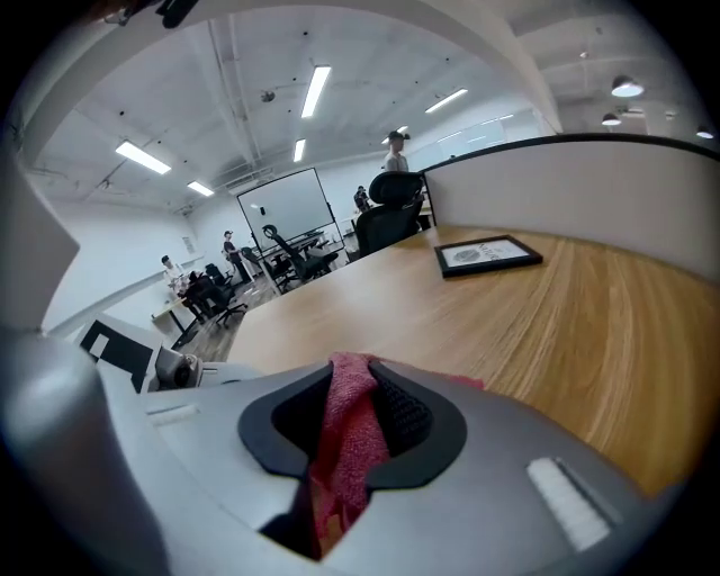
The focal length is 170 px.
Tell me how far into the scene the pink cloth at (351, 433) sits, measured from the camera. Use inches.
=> 2.6 in
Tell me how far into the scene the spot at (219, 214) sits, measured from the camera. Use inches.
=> 167.6 in
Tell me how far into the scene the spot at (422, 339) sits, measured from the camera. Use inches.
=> 8.0 in
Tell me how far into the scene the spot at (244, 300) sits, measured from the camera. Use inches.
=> 134.9 in
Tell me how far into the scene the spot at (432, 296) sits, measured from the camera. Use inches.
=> 10.8 in
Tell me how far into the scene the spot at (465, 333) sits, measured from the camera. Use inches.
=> 7.3 in
